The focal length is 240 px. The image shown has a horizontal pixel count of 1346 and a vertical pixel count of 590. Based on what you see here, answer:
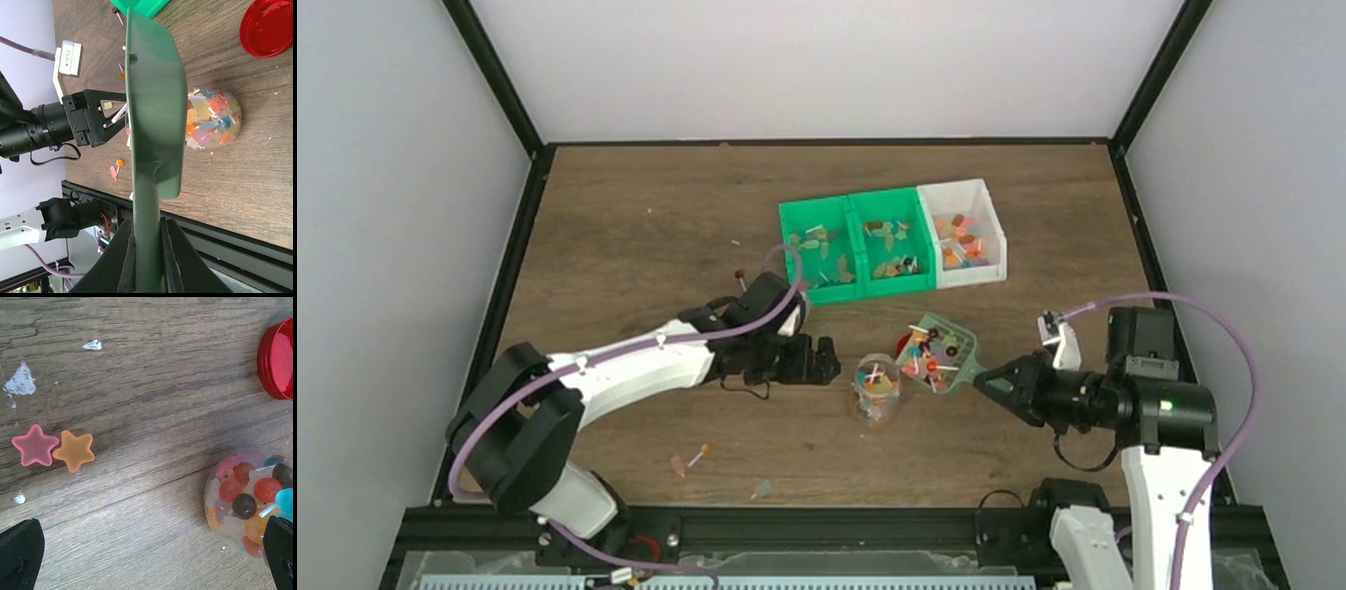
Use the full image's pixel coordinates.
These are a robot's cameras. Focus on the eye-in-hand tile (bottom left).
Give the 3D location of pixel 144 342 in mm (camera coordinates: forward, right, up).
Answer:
(145, -1, 61)

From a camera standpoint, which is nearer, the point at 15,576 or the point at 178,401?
the point at 15,576

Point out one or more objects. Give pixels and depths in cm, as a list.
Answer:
- red lid (289, 357): 20.0 cm
- jar (263, 501): 13.3 cm

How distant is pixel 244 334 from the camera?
0.18 meters

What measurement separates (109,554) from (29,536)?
0.248 ft

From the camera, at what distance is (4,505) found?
12.3 centimetres

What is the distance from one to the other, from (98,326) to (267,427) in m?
0.15

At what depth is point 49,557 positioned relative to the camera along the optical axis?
135 mm

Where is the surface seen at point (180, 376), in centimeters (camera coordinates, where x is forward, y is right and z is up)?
(15.8, 2.3, 4.4)

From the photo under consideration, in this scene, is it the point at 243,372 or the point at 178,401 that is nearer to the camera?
the point at 178,401

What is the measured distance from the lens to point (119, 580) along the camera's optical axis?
0.508 feet

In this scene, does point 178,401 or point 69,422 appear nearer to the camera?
point 69,422

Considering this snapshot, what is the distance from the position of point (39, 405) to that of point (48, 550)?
0.08 metres

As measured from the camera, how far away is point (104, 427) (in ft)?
0.46

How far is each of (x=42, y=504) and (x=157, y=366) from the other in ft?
0.34

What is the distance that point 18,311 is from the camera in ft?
0.38

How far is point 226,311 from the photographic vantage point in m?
0.17

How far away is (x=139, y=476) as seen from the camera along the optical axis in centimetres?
15.3
